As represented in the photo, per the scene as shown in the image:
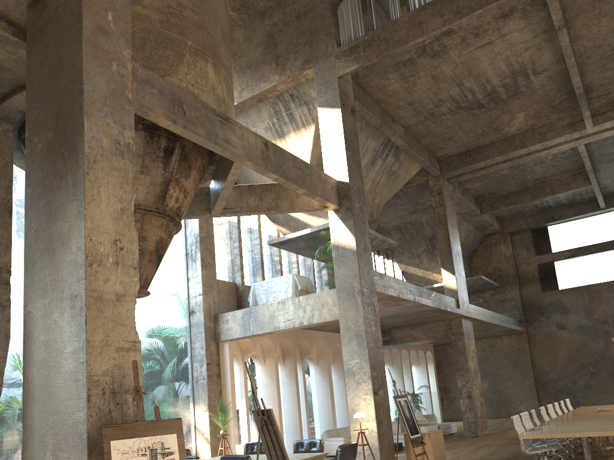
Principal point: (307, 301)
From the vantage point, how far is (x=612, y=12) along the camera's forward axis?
1158 cm

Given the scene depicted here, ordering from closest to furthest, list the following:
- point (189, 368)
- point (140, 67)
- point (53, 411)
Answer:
1. point (53, 411)
2. point (140, 67)
3. point (189, 368)

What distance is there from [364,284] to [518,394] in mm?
16562

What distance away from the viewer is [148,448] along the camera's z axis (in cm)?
465

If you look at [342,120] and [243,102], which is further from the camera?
[243,102]

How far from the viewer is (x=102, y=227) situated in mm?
5232

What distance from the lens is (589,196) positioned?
76.6 ft

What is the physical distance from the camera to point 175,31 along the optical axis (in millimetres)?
8253

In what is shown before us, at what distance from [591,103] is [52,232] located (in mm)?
15652

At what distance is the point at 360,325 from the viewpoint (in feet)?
36.2

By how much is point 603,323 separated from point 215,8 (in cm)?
2121

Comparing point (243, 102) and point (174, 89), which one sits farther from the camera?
point (243, 102)

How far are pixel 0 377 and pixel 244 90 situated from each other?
932cm

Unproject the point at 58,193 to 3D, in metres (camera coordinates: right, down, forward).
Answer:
(-2.54, -1.10, 5.40)

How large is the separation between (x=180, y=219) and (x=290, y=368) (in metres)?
7.74

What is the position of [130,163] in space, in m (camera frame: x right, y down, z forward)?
(-1.90, -1.48, 5.68)

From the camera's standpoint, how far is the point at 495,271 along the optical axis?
84.6 ft

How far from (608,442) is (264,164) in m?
9.72

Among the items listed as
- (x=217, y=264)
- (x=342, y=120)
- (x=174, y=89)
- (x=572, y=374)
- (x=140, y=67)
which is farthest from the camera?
(x=217, y=264)

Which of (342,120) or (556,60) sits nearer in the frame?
(342,120)

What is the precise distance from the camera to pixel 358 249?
37.2 ft

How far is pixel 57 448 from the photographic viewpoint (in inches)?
194

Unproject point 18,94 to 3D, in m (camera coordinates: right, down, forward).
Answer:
(-4.21, -3.02, 7.68)
